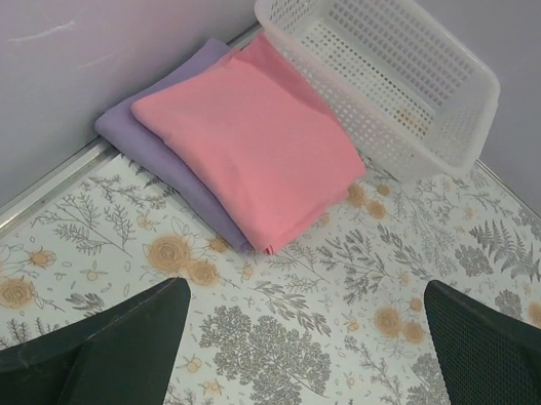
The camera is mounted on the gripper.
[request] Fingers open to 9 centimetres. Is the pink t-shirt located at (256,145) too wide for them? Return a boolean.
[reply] True
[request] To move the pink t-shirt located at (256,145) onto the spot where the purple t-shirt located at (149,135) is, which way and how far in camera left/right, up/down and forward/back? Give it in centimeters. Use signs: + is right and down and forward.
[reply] -11.9, -0.7, -1.8
